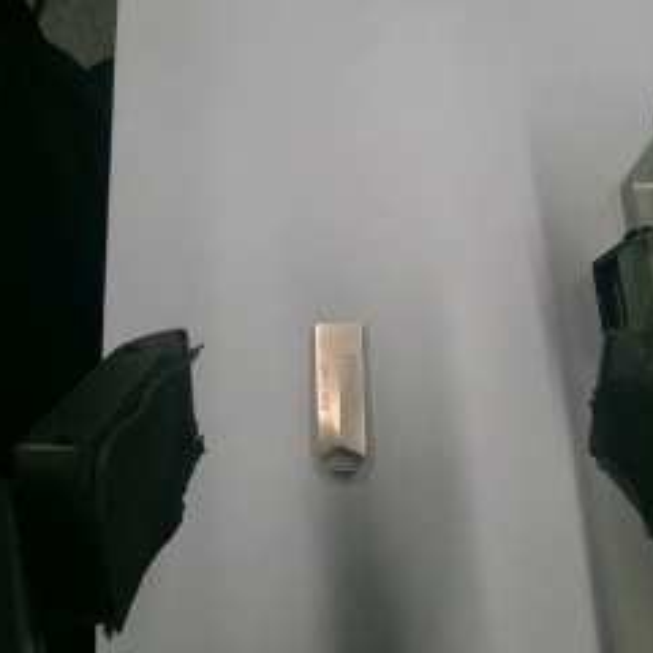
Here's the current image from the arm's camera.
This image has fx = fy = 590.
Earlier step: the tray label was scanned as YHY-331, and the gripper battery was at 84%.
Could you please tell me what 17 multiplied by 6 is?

17 multiplied by 6 is 102.

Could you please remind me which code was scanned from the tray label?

The tray label was scanned as YHY-331.

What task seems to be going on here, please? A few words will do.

Picking up a small metal item

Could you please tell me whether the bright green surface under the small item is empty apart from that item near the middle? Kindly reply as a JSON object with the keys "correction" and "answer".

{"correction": "The surface is not bright green; it is pale grey or white.", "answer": "Yes, the middle of the surface is empty apart from that one item."}

What is the longest dimension of the small silver metal USB stick located at (341, 398)?

3.7 cm

Ignore everything else; how wide is the small silver metal USB stick located at (341, 398)?

1.2 cm

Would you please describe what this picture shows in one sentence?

A small, shiny metal USB stick lies on a plain pale surface, with dark gripper jaws on either side.

